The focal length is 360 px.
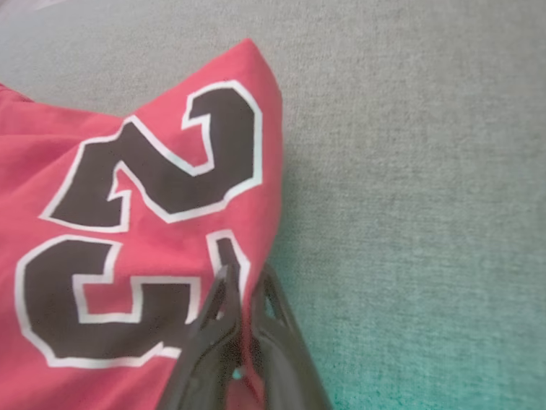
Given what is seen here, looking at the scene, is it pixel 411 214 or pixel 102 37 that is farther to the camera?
pixel 102 37

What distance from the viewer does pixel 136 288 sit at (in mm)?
99

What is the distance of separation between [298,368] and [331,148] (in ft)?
0.317

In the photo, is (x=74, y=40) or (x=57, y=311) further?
(x=74, y=40)

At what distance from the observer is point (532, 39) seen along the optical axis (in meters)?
0.154

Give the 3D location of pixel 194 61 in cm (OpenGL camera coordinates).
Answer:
(-4.4, 7.9, -20.2)

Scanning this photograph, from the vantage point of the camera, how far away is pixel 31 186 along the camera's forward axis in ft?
0.411

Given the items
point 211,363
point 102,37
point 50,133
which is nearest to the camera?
point 211,363

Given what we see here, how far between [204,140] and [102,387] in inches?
3.03

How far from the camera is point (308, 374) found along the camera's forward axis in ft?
0.209

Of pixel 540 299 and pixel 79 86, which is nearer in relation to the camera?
pixel 540 299

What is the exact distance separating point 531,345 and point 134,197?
0.399 ft

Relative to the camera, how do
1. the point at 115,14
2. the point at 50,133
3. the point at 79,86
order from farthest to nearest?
1. the point at 115,14
2. the point at 79,86
3. the point at 50,133

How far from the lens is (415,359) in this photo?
0.324ft

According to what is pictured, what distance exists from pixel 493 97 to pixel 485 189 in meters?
0.041

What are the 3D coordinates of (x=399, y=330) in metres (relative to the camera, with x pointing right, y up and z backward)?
(0.037, -0.037, -0.104)

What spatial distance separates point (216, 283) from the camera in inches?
3.57

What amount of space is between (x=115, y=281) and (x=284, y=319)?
0.052 m

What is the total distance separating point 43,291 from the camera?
9.7 cm

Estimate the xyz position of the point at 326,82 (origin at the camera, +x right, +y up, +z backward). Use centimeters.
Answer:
(2.3, 5.3, -16.5)

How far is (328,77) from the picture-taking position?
0.167 metres

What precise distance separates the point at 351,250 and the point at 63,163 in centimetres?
11.0

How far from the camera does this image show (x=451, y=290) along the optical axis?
10.6 centimetres
